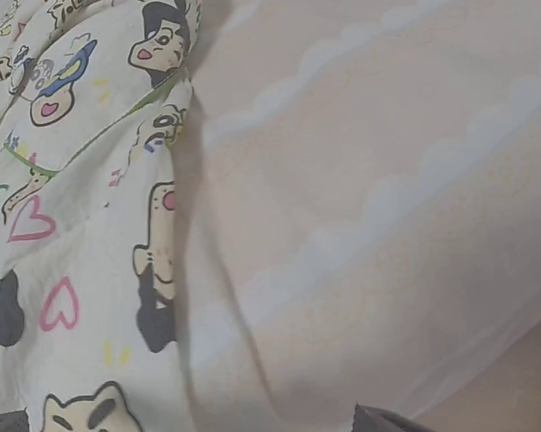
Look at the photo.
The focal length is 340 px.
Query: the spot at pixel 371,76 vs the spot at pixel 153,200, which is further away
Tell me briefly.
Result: That's the spot at pixel 371,76.
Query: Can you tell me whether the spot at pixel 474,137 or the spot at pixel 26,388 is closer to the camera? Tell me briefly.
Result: The spot at pixel 26,388, it seems.
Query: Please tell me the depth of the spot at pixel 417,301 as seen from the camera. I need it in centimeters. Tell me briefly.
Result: I'd say 11 cm.
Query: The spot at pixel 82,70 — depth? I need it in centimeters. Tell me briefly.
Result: 15 cm or so.
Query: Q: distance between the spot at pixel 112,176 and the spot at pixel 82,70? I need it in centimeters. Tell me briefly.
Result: It's about 6 cm.
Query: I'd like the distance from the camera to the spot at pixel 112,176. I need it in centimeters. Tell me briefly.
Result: 15 cm or so.
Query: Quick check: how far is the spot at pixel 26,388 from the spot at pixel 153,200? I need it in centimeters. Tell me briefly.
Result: Just about 9 cm.
